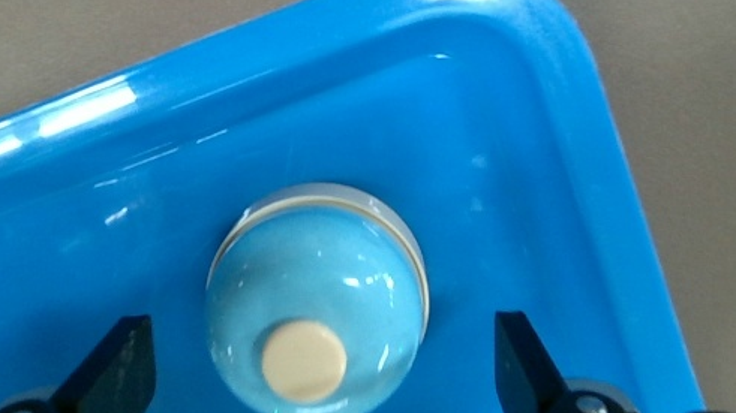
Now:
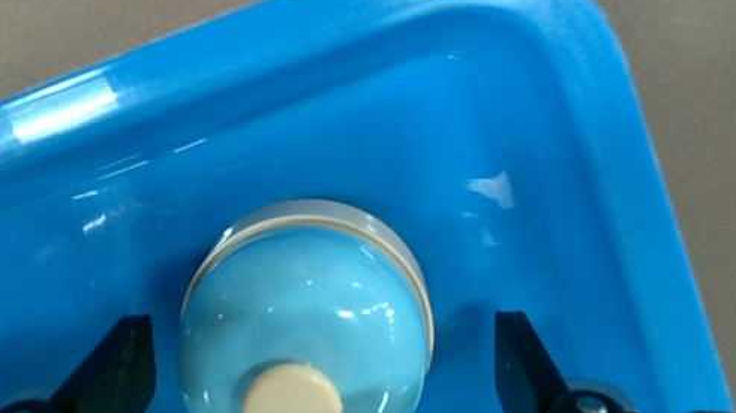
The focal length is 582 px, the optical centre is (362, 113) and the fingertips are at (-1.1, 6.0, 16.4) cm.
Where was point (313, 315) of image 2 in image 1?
[322, 281]
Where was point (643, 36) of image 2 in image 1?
[618, 38]
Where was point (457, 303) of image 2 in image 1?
[450, 277]
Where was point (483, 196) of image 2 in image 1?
[471, 182]
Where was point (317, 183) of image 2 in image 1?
[326, 168]
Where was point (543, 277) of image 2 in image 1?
[526, 256]
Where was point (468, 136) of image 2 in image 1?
[458, 129]
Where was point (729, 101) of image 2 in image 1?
[696, 95]
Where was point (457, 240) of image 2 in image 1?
[450, 221]
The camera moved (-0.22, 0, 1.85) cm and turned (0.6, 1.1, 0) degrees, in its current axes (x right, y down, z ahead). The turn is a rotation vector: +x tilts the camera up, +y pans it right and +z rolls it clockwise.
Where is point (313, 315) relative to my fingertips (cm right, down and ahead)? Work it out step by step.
Match in image 1: (322, 281)
Lens distortion: small
With the camera's turn undone = (322, 281) rotated by (-0.6, -1.1, 0) degrees = (311, 288)
Shift in y = 288 - 315 = -27 px
Pixels from centre = 288 - 113 = 175 px
Depth = (focal length * move down - pixels from centre * move ahead) / shift = (582 * 0 - 175 * 1.85) / (-27) = (0 - 323.75) / (-27) = -323.75 / (-27) = 12.0 cm
Right of the camera = (x - centre x) * depth / focal length = (313 - 362) * 12.0 / 582 = -1.0 cm
Down from the camera = (y - centre y) * depth / focal length = (315 - 113) * 12.0 / 582 = 4.2 cm
Offset = (right, down, depth) - fingertips = (-1.0, 4.2, 12.0) - (-1.1, 6.0, 16.4) = (0.1, -1.8, -4.4) cm
Between the fingers? no
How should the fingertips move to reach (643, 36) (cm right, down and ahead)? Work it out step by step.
Match in image 1: (618, 38)
Lens distortion: small
With the camera's turn undone = (618, 38) rotated by (-0.6, -1.1, 0) degrees = (604, 45)
Shift in x = 604 - 643 = -39 px
Pixels from centre = 604 - 362 = 242 px
Depth = (focal length * move right - pixels from centre * move ahead) / shift = (582 * (-0.22) - 242 * 1.85) / (-39) = (-128.04 - 447.7) / (-39) = -575.74 / (-39) = 14.8 cm
Right of the camera = (x - centre x) * depth / focal length = (643 - 362) * 14.8 / 582 = 7.1 cm
Down from the camera = (y - centre y) * depth / focal length = (36 - 113) * 14.8 / 582 = -2.0 cm
Offset = (right, down, depth) - fingertips = (7.1, -2.0, 14.8) - (-1.1, 6.0, 16.4) = (8.2, -8.0, -1.6) cm
Between the fingers? no
